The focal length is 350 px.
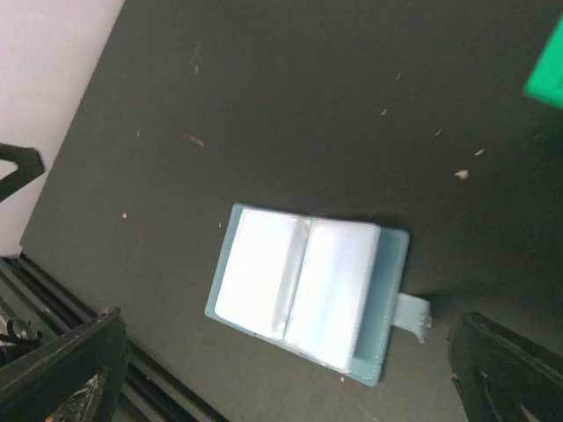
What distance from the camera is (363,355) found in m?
0.227

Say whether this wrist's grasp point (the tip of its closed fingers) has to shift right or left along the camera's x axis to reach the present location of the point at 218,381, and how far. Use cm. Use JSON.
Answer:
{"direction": "left", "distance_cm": 5.2}

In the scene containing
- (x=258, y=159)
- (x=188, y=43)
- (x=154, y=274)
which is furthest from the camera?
(x=188, y=43)

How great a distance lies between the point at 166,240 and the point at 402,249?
242 mm

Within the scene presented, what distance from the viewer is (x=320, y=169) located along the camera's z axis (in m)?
0.289

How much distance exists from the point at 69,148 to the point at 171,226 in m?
0.309

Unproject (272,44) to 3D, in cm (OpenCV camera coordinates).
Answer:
(-0.6, -17.7, 36.2)

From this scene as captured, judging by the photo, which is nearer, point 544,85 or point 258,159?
point 544,85

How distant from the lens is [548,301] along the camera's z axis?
188 millimetres

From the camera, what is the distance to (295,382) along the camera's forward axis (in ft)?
0.823

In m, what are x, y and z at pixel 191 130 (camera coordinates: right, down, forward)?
(-0.099, -0.094, 0.394)

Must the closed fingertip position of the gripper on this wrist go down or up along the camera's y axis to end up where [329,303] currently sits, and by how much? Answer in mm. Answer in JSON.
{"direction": "down", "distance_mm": 27}

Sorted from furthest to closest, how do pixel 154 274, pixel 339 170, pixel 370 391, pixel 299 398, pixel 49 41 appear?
pixel 49 41 → pixel 154 274 → pixel 339 170 → pixel 299 398 → pixel 370 391

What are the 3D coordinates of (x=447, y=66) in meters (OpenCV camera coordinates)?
(0.127, -0.109, 0.255)

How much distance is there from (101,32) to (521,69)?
67.9cm

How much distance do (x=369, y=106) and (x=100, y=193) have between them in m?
0.366

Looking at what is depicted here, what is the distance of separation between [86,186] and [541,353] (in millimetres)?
532

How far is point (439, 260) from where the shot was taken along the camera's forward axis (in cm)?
22.3

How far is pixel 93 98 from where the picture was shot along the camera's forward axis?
0.550m

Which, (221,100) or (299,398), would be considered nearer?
(299,398)

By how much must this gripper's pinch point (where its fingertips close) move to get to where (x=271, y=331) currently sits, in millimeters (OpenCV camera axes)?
(-8, 54, 157)

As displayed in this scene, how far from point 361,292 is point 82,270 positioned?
1.217ft

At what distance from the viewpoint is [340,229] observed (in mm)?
237

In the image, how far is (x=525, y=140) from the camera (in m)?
0.215

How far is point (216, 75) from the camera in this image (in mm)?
397

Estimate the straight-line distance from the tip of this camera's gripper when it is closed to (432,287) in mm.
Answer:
159

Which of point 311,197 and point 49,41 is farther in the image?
point 49,41
